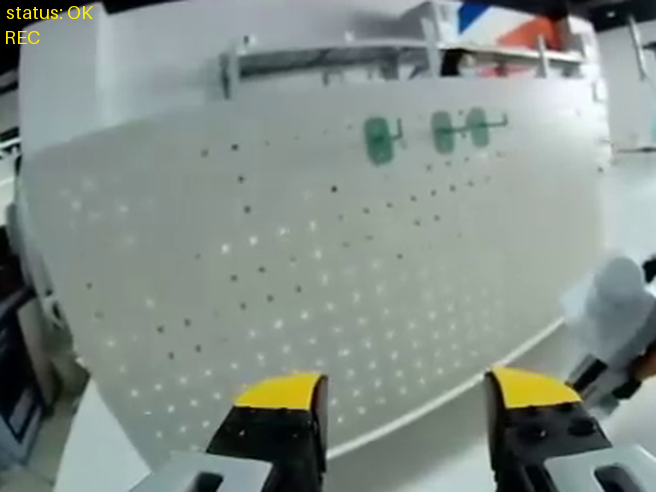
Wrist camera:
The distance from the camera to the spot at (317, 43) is 210.8 centimetres.
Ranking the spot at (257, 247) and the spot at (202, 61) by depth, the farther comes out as the spot at (202, 61).
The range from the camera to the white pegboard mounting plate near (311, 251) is 31.4 centimetres.
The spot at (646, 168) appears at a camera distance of 129.5 centimetres.
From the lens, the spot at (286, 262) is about 30.9 centimetres away.
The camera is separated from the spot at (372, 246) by 33.3 centimetres.
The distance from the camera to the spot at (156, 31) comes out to 218.5 centimetres.
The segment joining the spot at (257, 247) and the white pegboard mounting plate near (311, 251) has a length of 4.8 centimetres.
